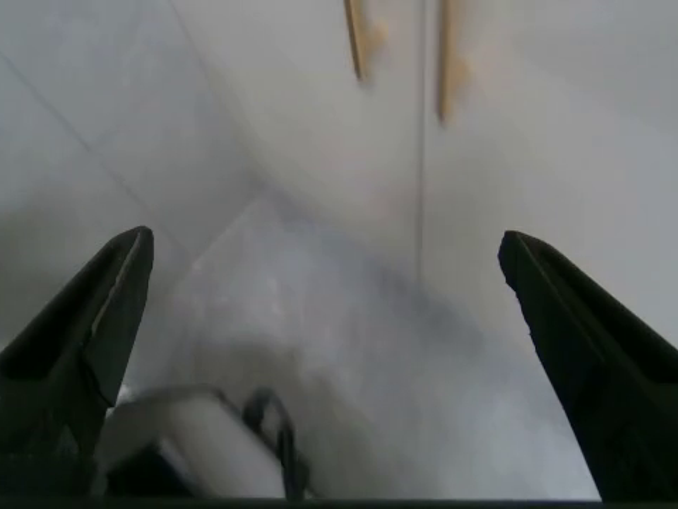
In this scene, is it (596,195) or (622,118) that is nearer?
(622,118)

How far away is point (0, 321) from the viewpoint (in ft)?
2.343

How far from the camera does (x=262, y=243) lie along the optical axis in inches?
40.33

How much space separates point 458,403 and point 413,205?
0.414 meters

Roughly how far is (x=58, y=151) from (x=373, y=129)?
18.29 inches

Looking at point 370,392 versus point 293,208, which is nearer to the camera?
point 370,392

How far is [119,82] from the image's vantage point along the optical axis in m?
0.655

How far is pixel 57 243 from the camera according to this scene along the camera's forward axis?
0.721 m

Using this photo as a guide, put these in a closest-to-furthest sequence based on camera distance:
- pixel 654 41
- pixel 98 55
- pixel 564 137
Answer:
pixel 654 41
pixel 564 137
pixel 98 55

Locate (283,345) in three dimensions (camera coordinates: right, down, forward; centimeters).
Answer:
(-11.4, 18.4, 92.8)

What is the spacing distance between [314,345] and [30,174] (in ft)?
1.882

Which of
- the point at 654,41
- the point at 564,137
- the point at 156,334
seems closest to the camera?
the point at 654,41

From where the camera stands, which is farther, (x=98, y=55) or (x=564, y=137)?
(x=98, y=55)

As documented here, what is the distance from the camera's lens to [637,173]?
0.342m

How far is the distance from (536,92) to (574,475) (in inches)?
26.60

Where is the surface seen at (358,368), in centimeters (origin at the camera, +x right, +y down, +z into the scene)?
(3.4, 21.7, 88.7)

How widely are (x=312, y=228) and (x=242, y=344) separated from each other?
0.293 metres

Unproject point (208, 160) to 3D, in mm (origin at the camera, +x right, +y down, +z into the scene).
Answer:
(-256, -184, 883)

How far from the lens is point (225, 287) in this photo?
3.275ft

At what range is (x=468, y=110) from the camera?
1.332 ft

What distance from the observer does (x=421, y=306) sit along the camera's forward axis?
0.920 meters

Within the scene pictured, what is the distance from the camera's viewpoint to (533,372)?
2.722 ft

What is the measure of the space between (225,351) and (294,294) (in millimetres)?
186
